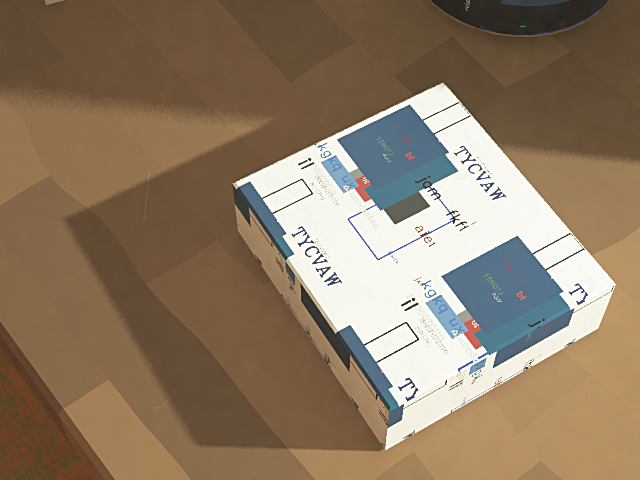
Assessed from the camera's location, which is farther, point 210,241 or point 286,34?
point 286,34

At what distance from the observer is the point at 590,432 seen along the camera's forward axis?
327mm

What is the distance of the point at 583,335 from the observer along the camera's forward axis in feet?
1.118

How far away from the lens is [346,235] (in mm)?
330

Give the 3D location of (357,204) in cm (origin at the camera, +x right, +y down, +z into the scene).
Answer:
(1.1, -1.0, 33.6)

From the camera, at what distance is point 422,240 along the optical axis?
0.329 metres

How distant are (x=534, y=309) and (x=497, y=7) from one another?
0.120 metres

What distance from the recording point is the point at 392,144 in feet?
1.140

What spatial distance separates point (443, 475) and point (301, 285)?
0.064 m

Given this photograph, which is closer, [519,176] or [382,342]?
[382,342]

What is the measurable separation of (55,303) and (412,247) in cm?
10.7

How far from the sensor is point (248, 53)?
402 mm

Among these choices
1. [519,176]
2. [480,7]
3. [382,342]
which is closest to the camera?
[382,342]

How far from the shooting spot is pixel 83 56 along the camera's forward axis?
402 mm

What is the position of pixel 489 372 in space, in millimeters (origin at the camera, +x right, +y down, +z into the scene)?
(46, 36, 321)

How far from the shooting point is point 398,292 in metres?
0.320

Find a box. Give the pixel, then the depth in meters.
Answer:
[419, 261], 0.326 meters
